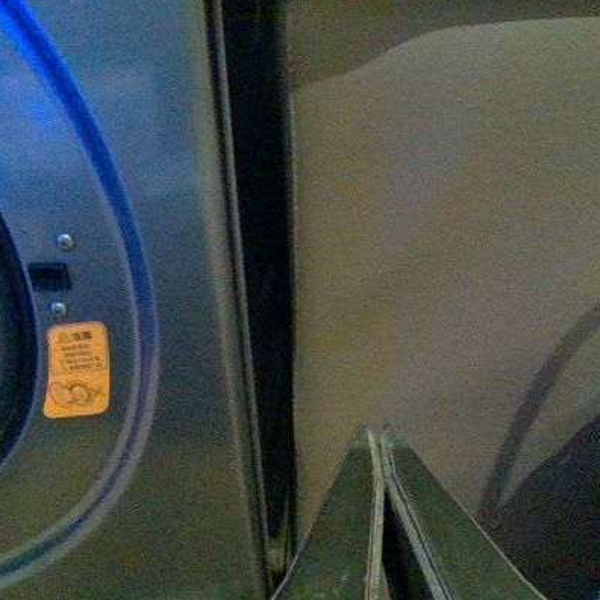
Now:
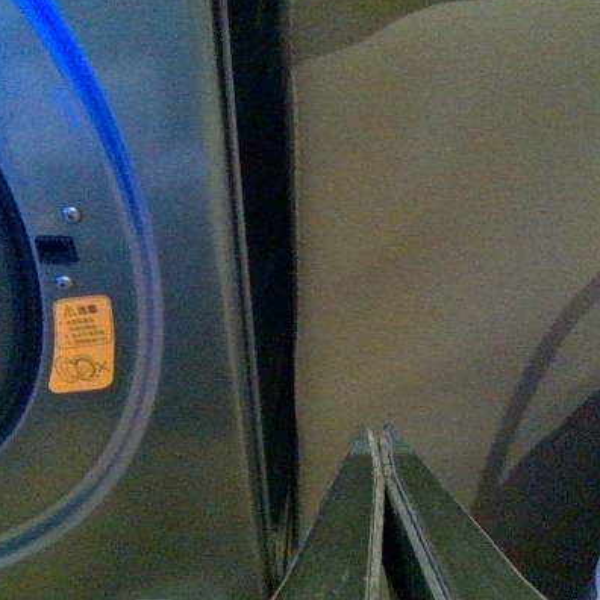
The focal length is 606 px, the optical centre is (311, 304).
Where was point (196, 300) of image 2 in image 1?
[191, 325]
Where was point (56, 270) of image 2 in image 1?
[50, 297]
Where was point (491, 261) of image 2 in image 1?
[493, 285]
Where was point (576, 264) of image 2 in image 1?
[579, 288]
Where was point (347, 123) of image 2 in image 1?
[346, 147]
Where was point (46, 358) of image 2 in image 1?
[40, 384]
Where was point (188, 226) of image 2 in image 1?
[183, 252]
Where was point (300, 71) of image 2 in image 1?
[297, 95]
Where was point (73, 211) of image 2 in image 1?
[66, 238]
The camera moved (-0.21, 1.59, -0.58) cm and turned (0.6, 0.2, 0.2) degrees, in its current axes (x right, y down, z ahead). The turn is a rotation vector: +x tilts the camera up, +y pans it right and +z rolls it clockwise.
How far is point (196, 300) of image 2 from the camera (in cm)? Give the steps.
In image 1: (191, 325)
Lens distortion: small
Corrected for the turn = (191, 325) rotated by (-0.6, -0.2, -0.2) degrees = (189, 332)
Shift in y = 332 − 300 = 32 px
Pixels from centre = 332 − 304 = 28 px
Depth = (focal length × move down − pixels from centre × move ahead) / shift = (606 × 1.59 − 28 × (-0.58)) / 32 = (963.54 − (-16.24)) / 32 = 979.78 / 32 = 30.6 cm
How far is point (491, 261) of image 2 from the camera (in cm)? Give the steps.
In image 1: (493, 285)
Lens distortion: small
Corrected for the turn = (493, 285) rotated by (-0.6, -0.2, -0.2) degrees = (491, 291)
Shift in y = 291 − 261 = 30 px
Pixels from centre = 291 − 304 = -13 px
Depth = (focal length × move down − pixels from centre × move ahead) / shift = (606 × 1.59 − (-13) × (-0.58)) / 30 = (963.54 − 7.54) / 30 = 956 / 30 = 31.9 cm
